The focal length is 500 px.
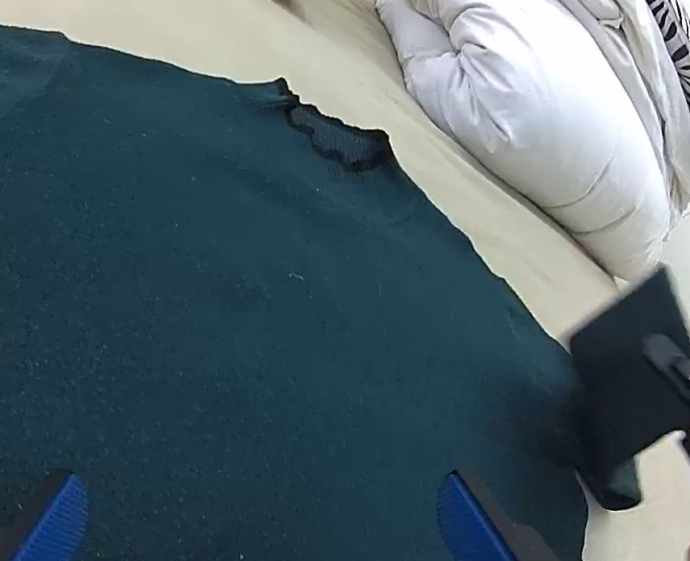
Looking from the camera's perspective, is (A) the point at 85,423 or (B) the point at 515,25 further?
(B) the point at 515,25

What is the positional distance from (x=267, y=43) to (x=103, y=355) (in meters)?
0.33

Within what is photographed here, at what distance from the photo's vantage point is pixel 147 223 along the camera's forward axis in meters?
0.19

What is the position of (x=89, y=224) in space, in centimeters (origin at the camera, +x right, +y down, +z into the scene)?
(-9.5, -2.3, 16.8)

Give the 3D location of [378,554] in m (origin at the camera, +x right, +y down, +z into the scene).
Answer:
(0.018, 0.113, 0.184)

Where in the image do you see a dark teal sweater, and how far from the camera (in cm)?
(131,326), 16.0 cm

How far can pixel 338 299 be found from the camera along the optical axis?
10.13 inches

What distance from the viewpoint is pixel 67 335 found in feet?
0.46

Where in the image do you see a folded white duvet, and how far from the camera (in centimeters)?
[526, 75], 50.2 centimeters

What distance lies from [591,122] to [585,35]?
12.3 centimetres

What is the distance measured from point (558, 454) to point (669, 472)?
0.51 meters

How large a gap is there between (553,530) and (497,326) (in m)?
0.16

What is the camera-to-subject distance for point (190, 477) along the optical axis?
148 millimetres

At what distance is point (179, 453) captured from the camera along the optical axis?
15.0 cm

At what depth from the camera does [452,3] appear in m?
0.57

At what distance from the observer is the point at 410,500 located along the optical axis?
215 mm

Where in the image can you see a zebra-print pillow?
(667, 9)

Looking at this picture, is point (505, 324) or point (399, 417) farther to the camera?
point (505, 324)

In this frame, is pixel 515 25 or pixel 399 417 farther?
pixel 515 25

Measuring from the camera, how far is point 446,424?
0.869 ft
